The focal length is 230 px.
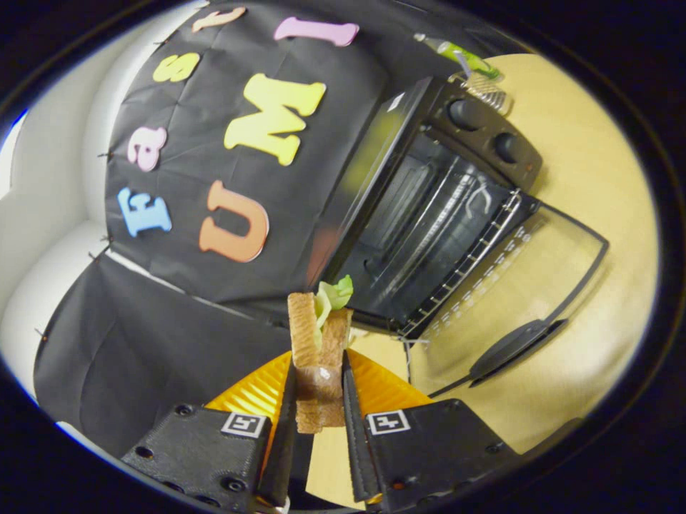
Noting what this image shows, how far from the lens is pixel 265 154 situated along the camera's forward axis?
26.56 inches

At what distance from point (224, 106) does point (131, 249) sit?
3.222ft

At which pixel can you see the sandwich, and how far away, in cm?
(319, 343), 12.0 cm

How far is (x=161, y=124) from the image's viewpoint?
56.4 centimetres

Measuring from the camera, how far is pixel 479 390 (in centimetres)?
18.5

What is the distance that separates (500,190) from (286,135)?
667 millimetres

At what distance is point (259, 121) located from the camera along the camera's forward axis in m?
0.61

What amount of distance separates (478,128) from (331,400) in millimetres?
276

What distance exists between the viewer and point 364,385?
9.1cm

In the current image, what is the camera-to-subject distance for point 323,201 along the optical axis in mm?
750

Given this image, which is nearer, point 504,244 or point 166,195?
point 504,244

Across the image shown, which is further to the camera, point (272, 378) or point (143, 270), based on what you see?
point (143, 270)

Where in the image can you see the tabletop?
(584, 185)

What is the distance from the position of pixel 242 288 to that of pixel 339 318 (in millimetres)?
909

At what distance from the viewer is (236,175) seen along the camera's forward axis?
71.0cm

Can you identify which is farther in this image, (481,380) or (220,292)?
(220,292)

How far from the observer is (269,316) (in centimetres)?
98.9

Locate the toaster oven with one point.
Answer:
[427, 214]

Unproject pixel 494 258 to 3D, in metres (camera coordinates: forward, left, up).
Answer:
(0.272, -0.214, -0.002)

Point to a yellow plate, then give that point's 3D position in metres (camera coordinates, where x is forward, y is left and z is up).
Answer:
(381, 385), at (0.090, -0.020, -0.068)

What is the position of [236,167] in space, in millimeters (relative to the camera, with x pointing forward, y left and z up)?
(696, 368, 370)
